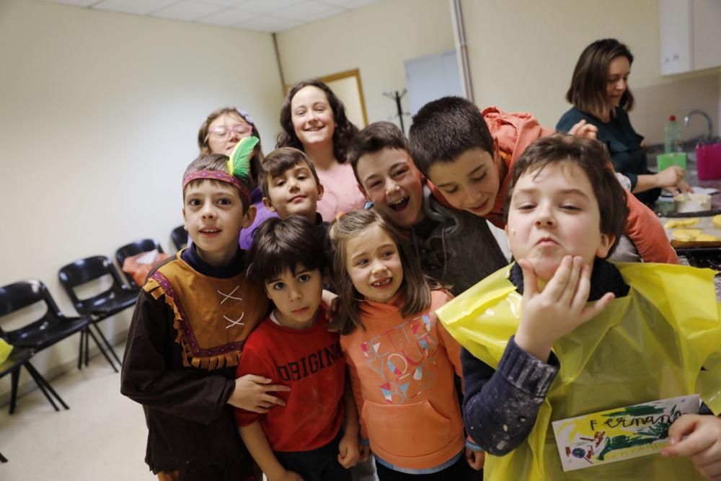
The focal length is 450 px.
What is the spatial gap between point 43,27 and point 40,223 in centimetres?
171

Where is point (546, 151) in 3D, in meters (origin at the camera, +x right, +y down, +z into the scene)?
(0.34, -0.16, 0.81)

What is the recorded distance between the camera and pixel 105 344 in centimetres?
407

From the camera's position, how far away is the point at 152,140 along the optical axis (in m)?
4.81

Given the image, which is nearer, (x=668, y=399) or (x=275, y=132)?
(x=668, y=399)

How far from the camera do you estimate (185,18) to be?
5105mm

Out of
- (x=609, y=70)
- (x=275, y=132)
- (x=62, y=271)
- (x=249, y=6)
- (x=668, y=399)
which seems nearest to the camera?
(x=668, y=399)

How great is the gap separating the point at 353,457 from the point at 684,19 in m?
3.13

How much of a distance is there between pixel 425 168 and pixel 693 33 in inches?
102

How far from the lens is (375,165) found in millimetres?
1325

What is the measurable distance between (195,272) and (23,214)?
11.2 feet

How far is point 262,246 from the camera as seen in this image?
4.07 ft

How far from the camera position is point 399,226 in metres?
1.35

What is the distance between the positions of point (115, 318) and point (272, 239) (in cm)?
381

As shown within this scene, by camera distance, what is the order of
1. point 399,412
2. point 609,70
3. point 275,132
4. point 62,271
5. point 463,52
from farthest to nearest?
point 275,132 → point 62,271 → point 463,52 → point 609,70 → point 399,412

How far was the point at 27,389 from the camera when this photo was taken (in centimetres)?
361

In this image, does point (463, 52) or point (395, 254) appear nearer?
point (395, 254)

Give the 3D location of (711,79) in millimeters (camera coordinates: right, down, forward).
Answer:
(2456, -1124, 3113)

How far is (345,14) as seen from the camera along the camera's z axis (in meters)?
5.89

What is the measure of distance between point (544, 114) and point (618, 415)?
3199mm

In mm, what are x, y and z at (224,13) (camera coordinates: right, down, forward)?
(-1584, -2647, 5191)

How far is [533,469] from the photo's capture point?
82 cm

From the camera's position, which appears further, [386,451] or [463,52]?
[463,52]
